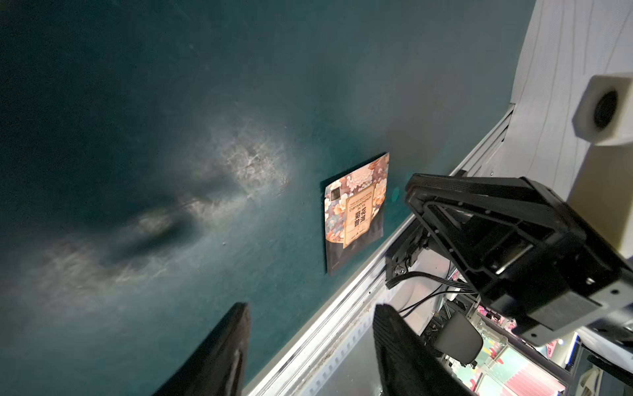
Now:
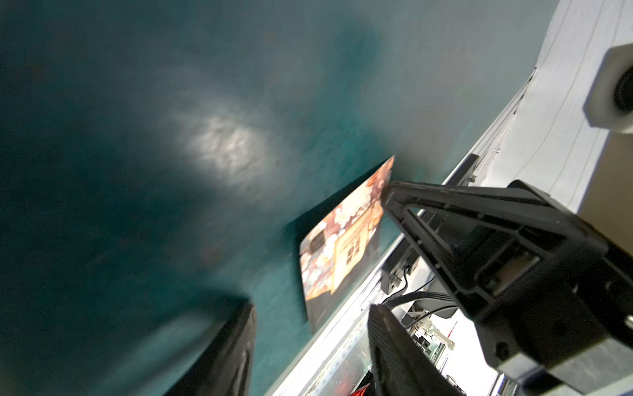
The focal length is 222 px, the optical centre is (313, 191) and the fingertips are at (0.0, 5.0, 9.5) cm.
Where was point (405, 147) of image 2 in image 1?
[396, 149]
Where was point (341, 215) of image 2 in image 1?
[350, 181]
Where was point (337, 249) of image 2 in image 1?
[348, 206]
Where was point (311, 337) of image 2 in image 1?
[330, 291]
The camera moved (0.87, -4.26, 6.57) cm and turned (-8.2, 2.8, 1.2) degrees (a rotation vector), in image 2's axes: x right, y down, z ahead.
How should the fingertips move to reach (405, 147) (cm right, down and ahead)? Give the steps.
Match in image 1: (396, 149)
Lens distortion: small
Corrected for the turn = (396, 149) rotated by (8.2, -2.8, -1.2) degrees = (386, 114)
Disparity in y = 114 - 147 = -33 px
Pixels from centre = 114 - 191 = -77 px
Depth = (focal length * move down - pixels from centre * move ahead) / disparity = (222 * (-4.26) - (-77) * 6.57) / (-33) = (-945.72 - (-505.89)) / (-33) = -439.83 / (-33) = 13.3 cm
Right of the camera = (x - centre x) * depth / focal length = (405 - 313) * 13.3 / 222 = 5.5 cm
Down from the camera = (y - centre y) * depth / focal length = (147 - 191) * 13.3 / 222 = -2.6 cm
Offset = (right, down, depth) - fingertips = (5.5, -2.6, 13.3) - (0.0, 5.0, 9.5) = (5.5, -7.6, 3.8) cm
Would closing now pinch that exact spot? no
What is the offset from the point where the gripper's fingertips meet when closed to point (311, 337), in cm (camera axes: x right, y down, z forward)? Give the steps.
Match in image 1: (330, 291)
Lens distortion: small
Corrected for the turn = (330, 291) rotated by (8.2, -2.8, -1.2) degrees = (320, 254)
Disparity in y = 254 - 337 = -83 px
Pixels from centre = 254 - 191 = 63 px
Depth = (focal length * move down - pixels from centre * move ahead) / disparity = (222 * (-4.26) - 63 * 6.57) / (-83) = (-945.72 - 413.91) / (-83) = -1359.63 / (-83) = 16.4 cm
Right of the camera ~ -0.1 cm
Down from the camera ~ 10.1 cm
Offset = (right, down, depth) - fingertips = (-0.1, 10.1, 16.4) - (0.0, 5.0, 9.5) = (-0.1, 5.1, 6.9) cm
Would closing now pinch that exact spot? no
